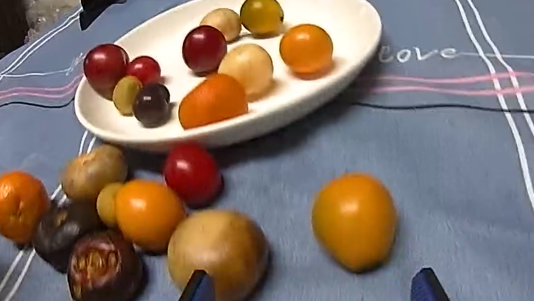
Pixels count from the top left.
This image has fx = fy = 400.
After a horizontal mirror of the image, is the orange-yellow fruit at (354, 211) found to the left or right of the red fruit at (190, 170)? Answer in JSON. Answer: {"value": "left"}
If your eyes travel up the frame, which of the tan round fruit at (223, 243) or the red fruit at (190, 170) is the final one they meet? Answer in JSON. Answer: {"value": "the red fruit"}
If the orange-yellow fruit at (354, 211) is tapped gently on its right side as the camera sees it, so it shifts a bit, are the red fruit at (190, 170) and the orange-yellow fruit at (354, 211) further apart or closer together afterwards? Answer in JSON. Answer: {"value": "closer together"}
